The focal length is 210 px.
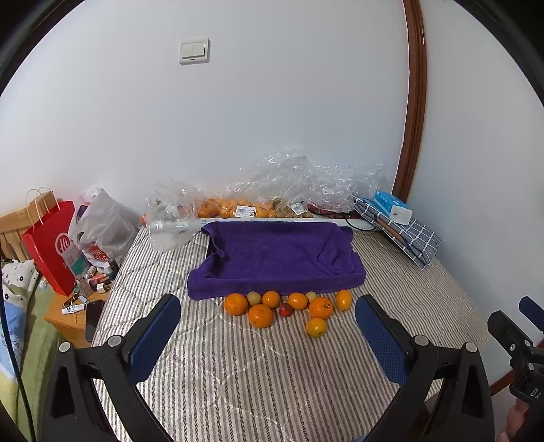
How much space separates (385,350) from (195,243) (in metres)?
0.507

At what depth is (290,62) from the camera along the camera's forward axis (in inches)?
18.72

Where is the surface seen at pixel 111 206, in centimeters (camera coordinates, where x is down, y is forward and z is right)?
(-9.0, 50.2, -48.3)

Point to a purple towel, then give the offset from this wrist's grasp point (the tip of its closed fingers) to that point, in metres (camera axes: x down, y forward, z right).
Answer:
(275, 260), offset (0.022, 0.343, 0.016)

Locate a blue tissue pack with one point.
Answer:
(398, 218)

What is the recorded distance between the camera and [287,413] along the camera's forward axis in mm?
208

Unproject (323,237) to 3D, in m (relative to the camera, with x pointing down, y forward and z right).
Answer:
(0.004, 0.544, 0.145)

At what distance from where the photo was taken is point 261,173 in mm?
649

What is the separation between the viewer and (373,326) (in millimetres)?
87

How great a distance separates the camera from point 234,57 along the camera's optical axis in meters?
0.444

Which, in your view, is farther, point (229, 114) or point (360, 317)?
point (229, 114)

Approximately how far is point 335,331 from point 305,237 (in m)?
0.275

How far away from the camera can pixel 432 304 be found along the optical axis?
36.2 cm

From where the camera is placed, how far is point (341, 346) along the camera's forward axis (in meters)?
0.301

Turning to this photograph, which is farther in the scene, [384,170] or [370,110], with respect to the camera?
[384,170]

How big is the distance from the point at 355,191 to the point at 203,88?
605 millimetres

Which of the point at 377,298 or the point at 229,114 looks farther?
the point at 229,114

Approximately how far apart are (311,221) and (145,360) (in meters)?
0.546

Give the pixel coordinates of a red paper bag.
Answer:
[51,245]

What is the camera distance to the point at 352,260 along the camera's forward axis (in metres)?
0.454

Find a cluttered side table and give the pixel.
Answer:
[78,306]
